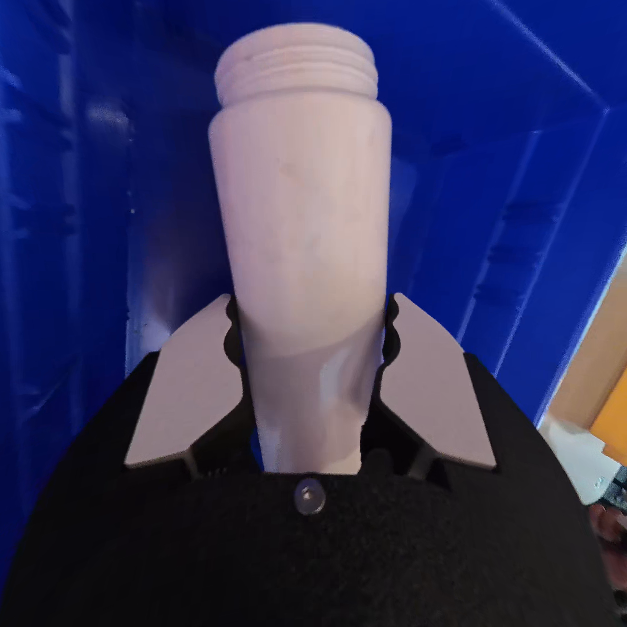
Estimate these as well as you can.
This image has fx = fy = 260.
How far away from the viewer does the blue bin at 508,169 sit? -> 5.8 inches
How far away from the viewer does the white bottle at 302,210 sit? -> 3.4 inches
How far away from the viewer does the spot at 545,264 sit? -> 5.2 inches
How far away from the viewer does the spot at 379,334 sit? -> 4.7 inches
